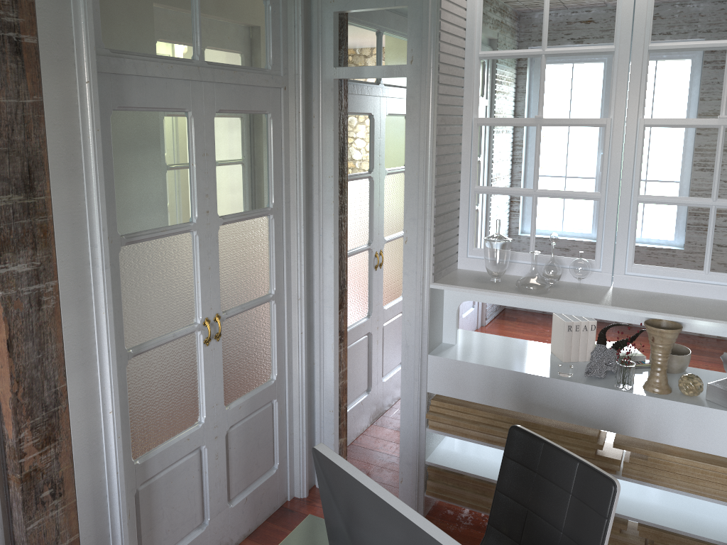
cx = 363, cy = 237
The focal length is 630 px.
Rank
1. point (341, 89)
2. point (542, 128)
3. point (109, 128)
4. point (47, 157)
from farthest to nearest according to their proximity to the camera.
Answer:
point (341, 89)
point (542, 128)
point (109, 128)
point (47, 157)

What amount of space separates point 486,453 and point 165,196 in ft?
6.55

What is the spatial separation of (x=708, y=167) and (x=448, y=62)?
118 cm

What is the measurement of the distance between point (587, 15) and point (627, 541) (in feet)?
7.41

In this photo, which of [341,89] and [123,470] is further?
[341,89]

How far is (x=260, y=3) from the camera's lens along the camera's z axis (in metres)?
2.72

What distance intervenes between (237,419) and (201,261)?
784mm

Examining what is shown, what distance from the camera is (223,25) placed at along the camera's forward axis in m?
2.53

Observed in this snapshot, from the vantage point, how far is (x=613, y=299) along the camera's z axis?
263 centimetres

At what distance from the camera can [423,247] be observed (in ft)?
9.40

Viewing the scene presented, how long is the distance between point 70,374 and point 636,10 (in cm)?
256

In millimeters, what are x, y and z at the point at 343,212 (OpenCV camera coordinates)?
(-105, -129, 3264)

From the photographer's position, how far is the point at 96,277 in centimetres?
201

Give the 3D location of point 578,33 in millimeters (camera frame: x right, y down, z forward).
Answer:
(948, -896, 2765)

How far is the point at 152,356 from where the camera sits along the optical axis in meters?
2.35

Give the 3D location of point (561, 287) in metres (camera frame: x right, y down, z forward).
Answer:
(0.89, 0.23, 2.82)

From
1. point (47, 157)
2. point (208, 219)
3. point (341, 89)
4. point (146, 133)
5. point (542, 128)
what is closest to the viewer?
point (47, 157)

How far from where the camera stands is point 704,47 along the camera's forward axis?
8.36 ft

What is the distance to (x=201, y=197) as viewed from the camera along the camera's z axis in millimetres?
2482

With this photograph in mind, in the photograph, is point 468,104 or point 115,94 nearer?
point 115,94

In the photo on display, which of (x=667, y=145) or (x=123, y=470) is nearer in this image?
(x=123, y=470)

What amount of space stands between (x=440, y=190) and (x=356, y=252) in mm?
950

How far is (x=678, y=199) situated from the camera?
2664 mm
